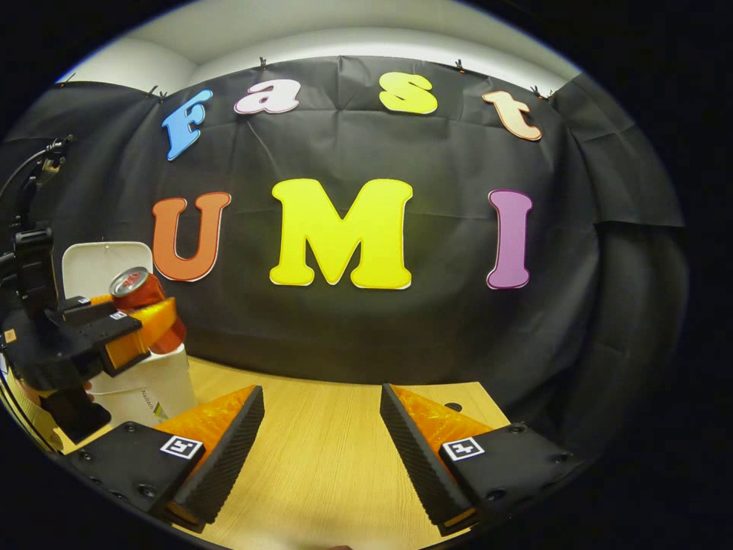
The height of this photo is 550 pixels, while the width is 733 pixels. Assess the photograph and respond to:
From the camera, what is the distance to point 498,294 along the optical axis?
1.954ft

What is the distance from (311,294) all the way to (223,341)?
0.34 m

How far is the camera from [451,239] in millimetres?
581

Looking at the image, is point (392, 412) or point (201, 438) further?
point (392, 412)

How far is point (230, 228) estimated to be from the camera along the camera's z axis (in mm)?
604

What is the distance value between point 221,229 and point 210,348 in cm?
43.2

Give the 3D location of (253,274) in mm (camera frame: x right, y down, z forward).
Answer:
(-305, -3, 607)

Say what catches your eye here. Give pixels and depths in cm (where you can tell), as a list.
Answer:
- open lid (95, 263)
- white garbage bin (151, 386): 21.9 cm
- pop can (140, 294)
- tabletop (315, 458): 34.3 cm

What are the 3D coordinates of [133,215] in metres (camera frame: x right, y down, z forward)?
(-0.885, -0.281, 0.591)

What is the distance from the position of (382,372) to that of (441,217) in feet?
1.64

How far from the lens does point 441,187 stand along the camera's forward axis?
57.6 cm

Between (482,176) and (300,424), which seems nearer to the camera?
(300,424)

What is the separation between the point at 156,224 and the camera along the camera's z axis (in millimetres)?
602

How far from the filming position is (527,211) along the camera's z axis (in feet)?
1.86

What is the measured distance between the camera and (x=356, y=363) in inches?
25.09

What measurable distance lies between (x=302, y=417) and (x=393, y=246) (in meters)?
0.52

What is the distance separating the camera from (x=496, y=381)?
2.136 feet

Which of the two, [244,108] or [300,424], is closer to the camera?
[300,424]
